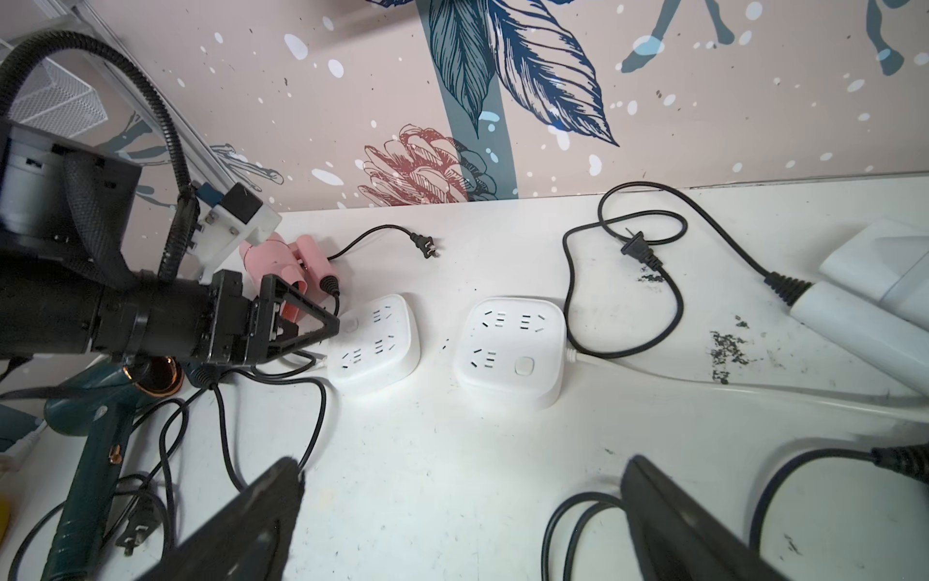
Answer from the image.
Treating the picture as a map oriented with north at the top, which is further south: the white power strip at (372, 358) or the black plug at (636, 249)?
The white power strip.

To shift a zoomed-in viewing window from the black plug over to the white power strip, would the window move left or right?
Left.

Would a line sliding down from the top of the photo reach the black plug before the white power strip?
Yes.

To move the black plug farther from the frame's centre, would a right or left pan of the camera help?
Left.

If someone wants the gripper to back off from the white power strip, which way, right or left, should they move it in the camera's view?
Right.

